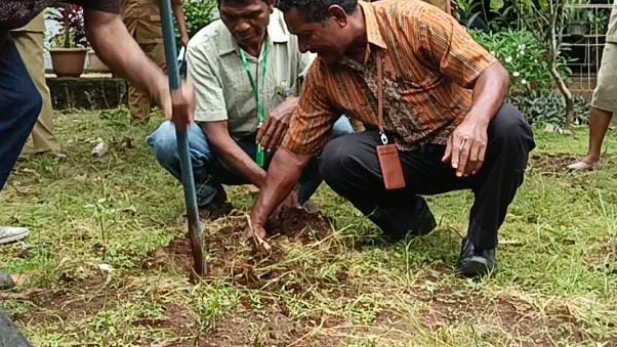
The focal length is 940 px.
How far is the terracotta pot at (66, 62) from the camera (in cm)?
916.4
